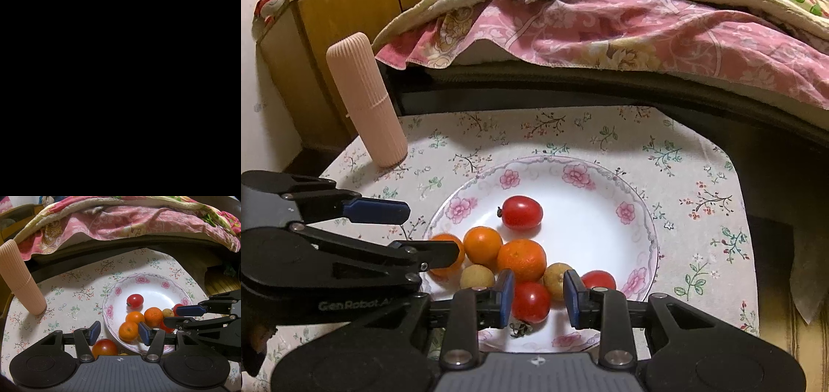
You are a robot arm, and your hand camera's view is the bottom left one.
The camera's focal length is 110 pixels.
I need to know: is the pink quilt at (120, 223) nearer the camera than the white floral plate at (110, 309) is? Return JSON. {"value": false}
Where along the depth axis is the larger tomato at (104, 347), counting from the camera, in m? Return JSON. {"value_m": 0.159}
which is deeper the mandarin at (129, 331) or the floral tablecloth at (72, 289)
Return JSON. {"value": "floral tablecloth"}
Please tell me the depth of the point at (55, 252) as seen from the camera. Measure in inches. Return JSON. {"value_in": 10.8}
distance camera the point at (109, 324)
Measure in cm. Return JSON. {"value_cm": 18.8}
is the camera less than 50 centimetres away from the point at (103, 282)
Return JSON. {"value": true}
